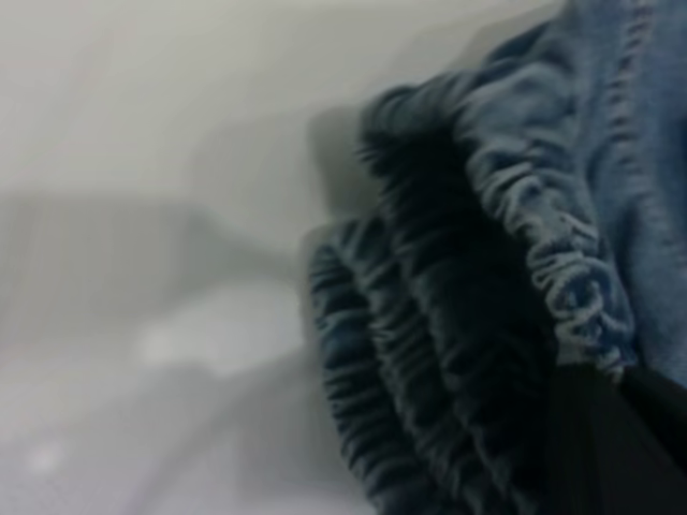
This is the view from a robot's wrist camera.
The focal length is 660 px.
Pixel x=6, y=123 appears at a camera distance of 17 cm.
Pixel x=8, y=418 appears at a camera distance of 16 cm.
Pixel x=3, y=44 appears at a camera distance of 17 cm.
Pixel x=620, y=454 appears at a camera distance of 9 cm.
Pixel x=624, y=436 appears at a camera distance of 10 cm.
